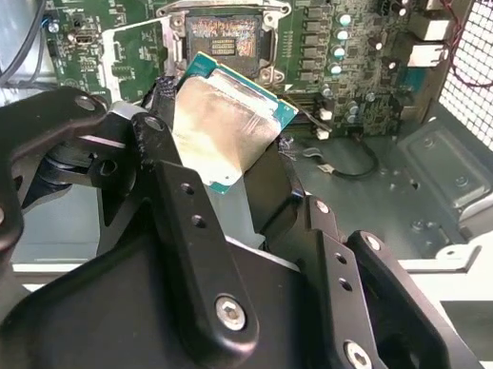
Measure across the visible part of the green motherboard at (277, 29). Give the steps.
Physical size ≈ 28.3 cm
Edge pixels: (48, 29), (409, 29)
Apparent size = 409 − 48 = 361 px
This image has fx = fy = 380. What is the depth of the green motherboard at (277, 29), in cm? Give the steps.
Depth = focal length × physical size / apparent size = 380 × 28.3 / 361 = 29.8 cm
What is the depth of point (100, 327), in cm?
5.7
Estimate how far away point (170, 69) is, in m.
0.308
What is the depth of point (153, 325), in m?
0.061
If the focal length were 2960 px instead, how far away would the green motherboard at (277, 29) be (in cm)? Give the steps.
Depth = focal length × physical size / apparent size = 2960 × 28.3 / 361 = 232.0 cm
